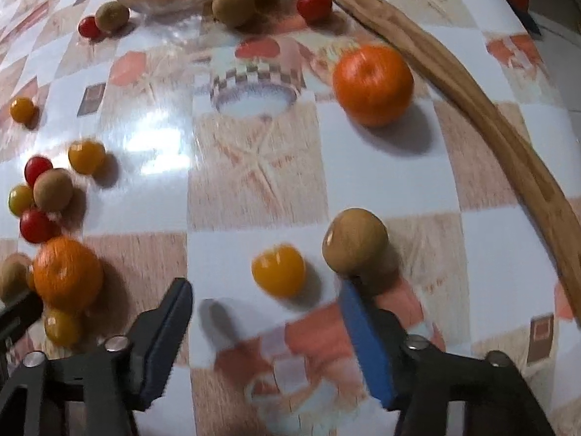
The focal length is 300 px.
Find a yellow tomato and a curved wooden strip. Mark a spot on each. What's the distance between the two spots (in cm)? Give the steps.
Yellow tomato: at (279, 269), depth ≈ 11.5 cm
Curved wooden strip: at (445, 63), depth ≈ 13.4 cm
Difference across the image ≈ 14.2 cm
Depth difference = 13.4 − 11.5 = 1.9 cm
Straight-line distance = √(difference across the image² + depth difference²) = √(14.2² + 1.9²) = 14.3 cm
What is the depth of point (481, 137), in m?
0.133
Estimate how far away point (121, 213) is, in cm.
14.9
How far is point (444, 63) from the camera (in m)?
0.135
